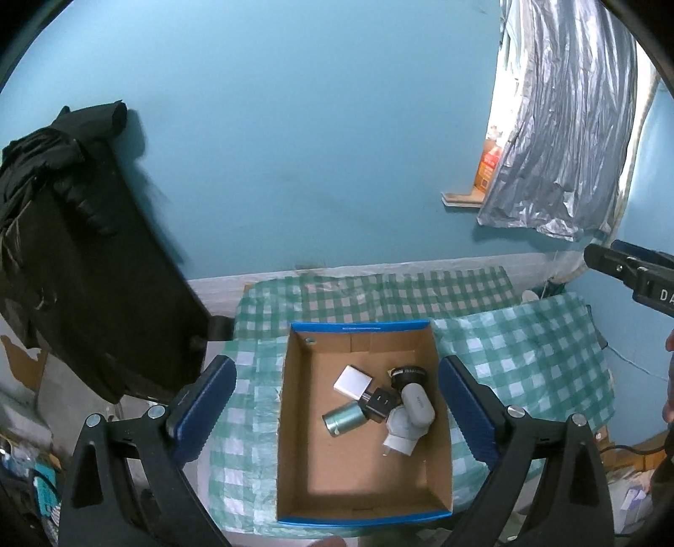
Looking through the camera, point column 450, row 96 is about 50.0 centimeters away.
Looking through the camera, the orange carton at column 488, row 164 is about 68.6 centimeters away.
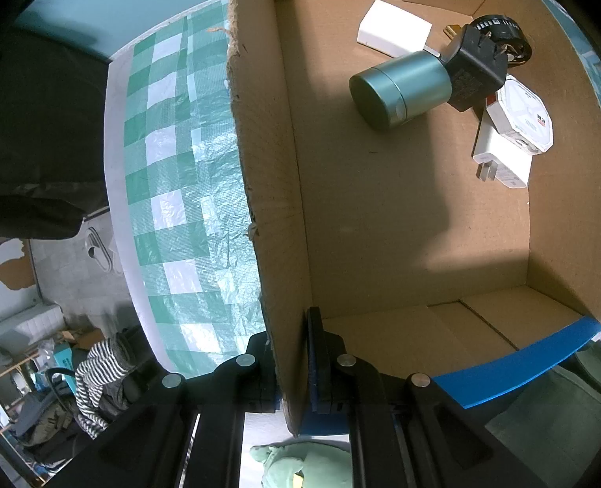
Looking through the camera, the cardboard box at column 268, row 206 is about 7.7 centimeters away.
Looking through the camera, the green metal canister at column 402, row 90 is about 11.4 centimeters away.
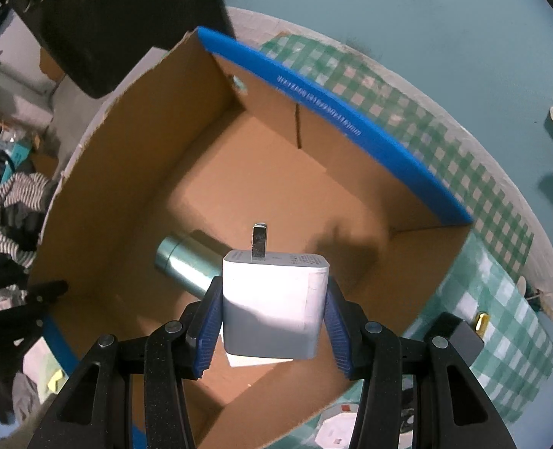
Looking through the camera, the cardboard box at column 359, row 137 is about 12.4 centimeters away.
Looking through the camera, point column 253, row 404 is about 16.4 centimeters away.
